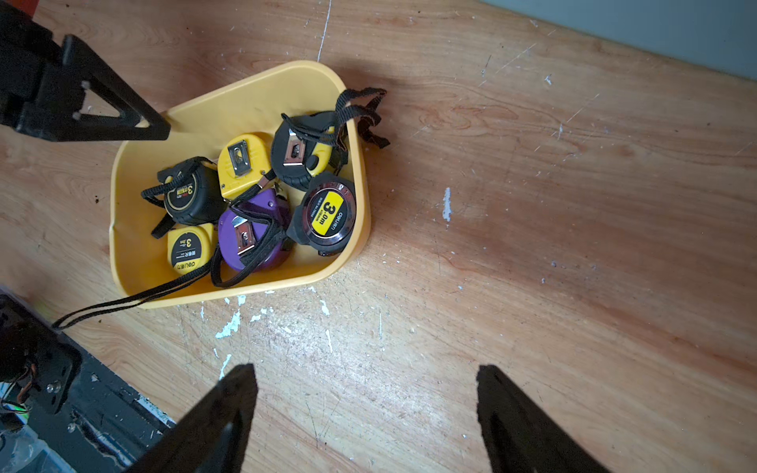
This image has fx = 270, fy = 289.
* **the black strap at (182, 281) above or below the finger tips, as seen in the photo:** above
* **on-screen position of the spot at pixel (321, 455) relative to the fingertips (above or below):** below
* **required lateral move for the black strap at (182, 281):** left
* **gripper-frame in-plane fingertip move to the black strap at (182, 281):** left by 6.9 inches; down by 2.4 inches
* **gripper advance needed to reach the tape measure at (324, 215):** 5.1 inches
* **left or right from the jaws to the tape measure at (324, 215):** left
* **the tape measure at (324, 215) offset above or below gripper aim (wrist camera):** up by 0.2 inches
